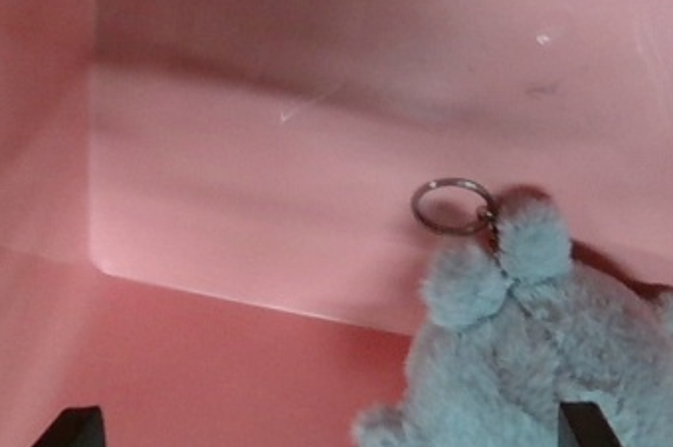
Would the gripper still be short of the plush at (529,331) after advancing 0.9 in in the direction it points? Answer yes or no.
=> yes
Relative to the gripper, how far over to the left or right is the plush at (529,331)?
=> 2.1 in right
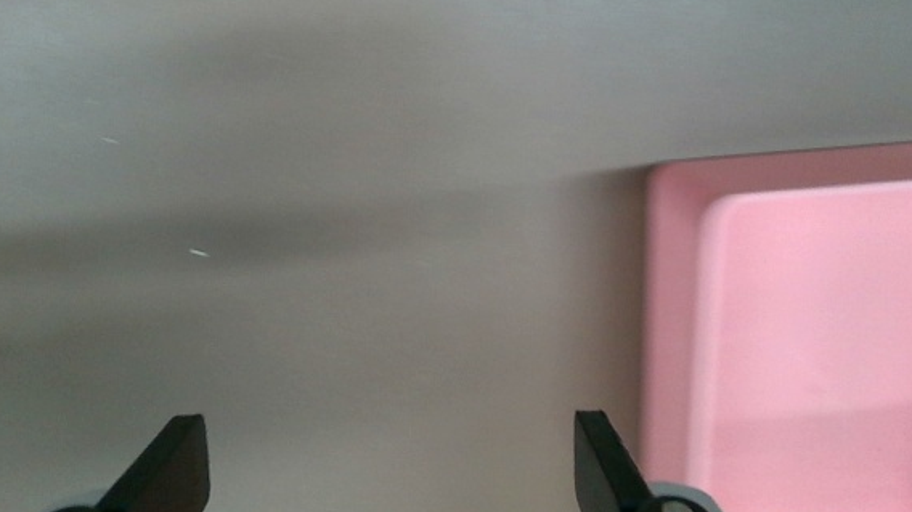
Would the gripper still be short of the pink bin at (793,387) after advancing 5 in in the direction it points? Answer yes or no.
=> yes
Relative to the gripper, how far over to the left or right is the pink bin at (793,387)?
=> 10.4 in right
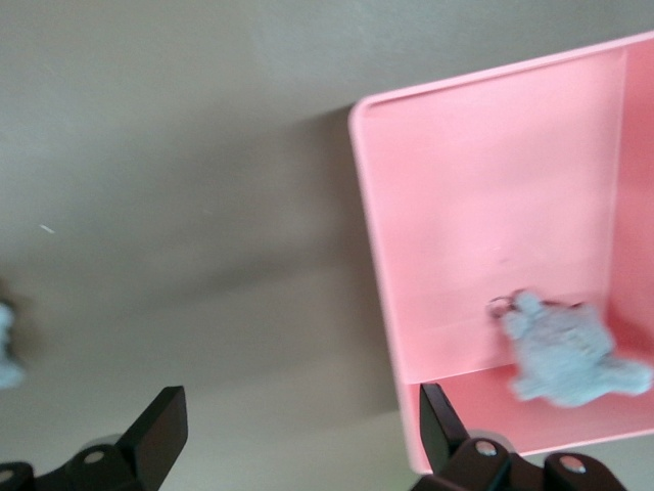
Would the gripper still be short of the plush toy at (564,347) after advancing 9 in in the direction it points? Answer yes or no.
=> no
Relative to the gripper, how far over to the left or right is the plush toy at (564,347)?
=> 8.7 in right
